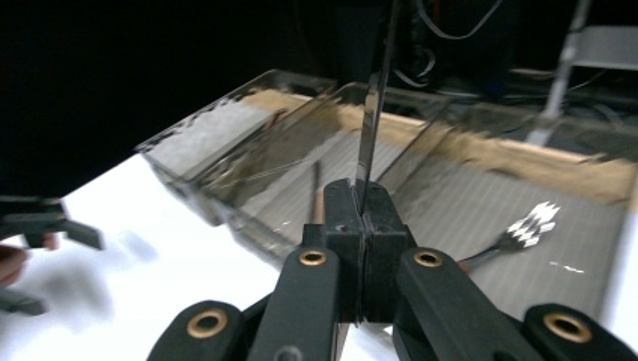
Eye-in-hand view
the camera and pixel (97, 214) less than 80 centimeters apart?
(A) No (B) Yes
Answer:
B
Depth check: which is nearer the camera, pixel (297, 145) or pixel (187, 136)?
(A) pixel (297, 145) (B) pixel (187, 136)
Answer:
A
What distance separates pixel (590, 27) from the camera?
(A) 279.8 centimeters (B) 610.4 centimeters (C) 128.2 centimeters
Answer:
C
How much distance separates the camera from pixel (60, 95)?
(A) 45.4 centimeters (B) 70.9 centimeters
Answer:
B
